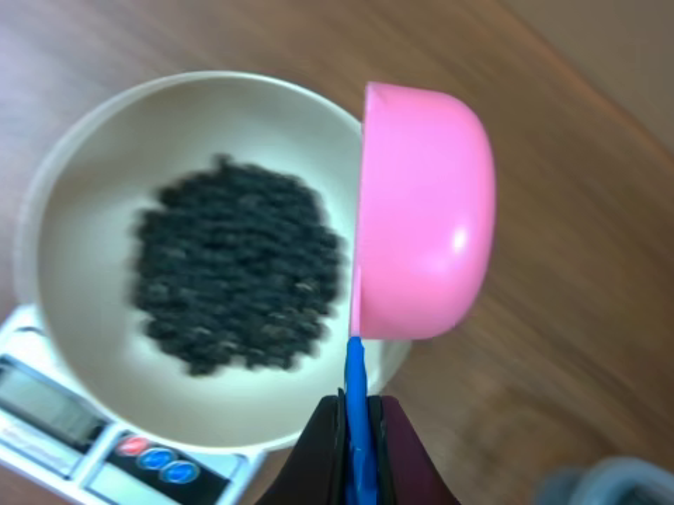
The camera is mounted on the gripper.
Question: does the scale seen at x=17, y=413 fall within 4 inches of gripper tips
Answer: No.

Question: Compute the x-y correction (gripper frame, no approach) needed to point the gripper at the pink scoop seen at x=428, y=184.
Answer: 1.5 centimetres right / 4.3 centimetres up.

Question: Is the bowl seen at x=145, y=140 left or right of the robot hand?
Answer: Left.

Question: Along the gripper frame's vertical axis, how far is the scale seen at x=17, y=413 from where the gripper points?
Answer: 10.2 centimetres down.

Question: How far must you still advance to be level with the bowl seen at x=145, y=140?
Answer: Approximately 14.6 centimetres.

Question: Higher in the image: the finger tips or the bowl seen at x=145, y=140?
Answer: The bowl seen at x=145, y=140.

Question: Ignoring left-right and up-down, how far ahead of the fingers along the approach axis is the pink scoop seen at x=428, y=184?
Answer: Approximately 2.4 centimetres.

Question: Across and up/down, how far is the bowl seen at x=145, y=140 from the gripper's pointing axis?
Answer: 10.3 centimetres left / 3.0 centimetres up.

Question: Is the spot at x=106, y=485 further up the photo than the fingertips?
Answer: No.

